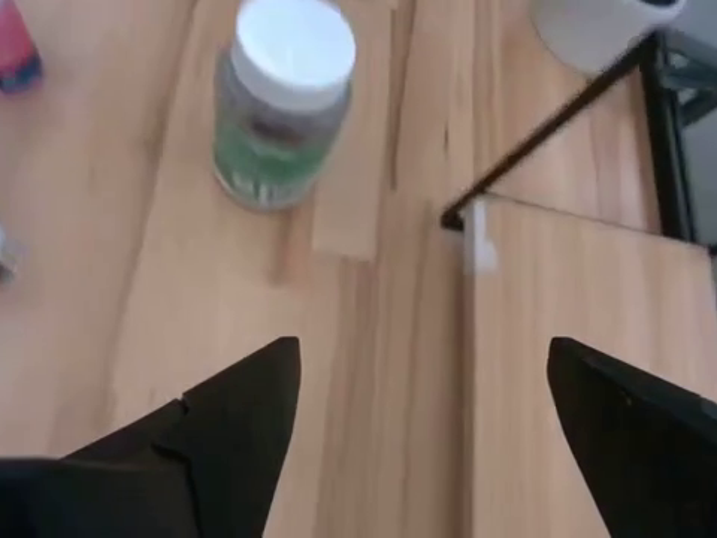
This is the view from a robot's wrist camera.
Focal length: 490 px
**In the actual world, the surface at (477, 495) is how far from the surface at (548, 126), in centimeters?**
approximately 18.6 centimeters

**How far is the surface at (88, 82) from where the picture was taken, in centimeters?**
approximately 28.8 centimeters

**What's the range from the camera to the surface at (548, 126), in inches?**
approximately 8.8 inches

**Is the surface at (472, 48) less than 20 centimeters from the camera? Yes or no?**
no

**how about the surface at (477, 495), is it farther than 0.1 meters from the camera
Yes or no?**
yes

